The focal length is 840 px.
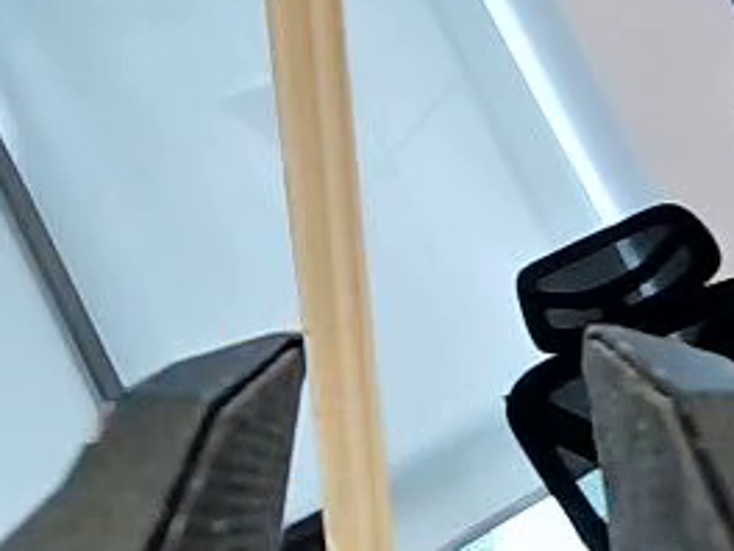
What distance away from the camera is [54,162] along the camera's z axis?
5.023ft

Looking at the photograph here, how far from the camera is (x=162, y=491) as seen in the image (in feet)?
0.224

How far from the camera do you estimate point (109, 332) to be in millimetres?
1495

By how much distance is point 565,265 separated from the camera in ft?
4.199

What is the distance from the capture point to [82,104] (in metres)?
1.570

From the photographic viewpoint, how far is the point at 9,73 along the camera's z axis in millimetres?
1539

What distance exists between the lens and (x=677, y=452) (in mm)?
67

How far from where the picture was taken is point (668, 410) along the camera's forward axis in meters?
0.070

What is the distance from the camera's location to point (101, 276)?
4.962 feet
